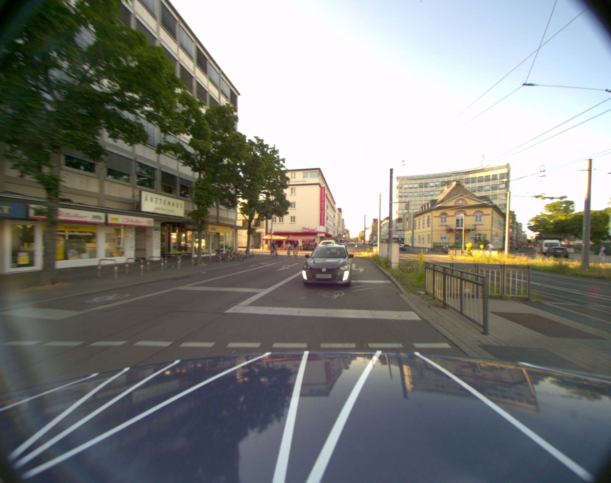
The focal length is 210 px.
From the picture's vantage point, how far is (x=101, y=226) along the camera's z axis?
10.9 meters

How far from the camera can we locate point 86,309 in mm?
5641

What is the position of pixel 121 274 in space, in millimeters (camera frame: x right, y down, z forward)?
(-9019, 1501, 10442)

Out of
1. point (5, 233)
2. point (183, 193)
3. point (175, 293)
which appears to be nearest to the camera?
point (175, 293)

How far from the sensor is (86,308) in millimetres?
5726

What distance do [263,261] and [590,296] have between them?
1826 cm

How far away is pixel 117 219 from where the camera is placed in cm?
1160

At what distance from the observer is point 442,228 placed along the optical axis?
44134 millimetres

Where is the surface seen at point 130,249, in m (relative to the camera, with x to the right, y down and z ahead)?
(-11.36, 0.37, 13.82)

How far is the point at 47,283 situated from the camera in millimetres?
7048

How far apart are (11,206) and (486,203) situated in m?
55.8

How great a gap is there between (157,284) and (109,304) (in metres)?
2.83

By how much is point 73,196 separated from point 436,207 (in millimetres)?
51275

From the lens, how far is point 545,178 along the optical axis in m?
12.8

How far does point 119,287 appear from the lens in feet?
26.2

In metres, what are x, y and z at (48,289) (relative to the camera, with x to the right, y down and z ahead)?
(-8.49, 1.48, 7.05)

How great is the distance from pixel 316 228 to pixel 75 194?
32.1 meters

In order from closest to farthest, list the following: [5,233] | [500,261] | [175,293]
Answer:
1. [175,293]
2. [5,233]
3. [500,261]

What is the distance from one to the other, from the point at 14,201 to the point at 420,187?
91406mm

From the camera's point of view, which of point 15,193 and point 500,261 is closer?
point 15,193

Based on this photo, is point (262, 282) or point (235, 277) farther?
point (235, 277)

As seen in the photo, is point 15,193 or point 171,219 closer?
point 15,193

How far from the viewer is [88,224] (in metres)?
10.3
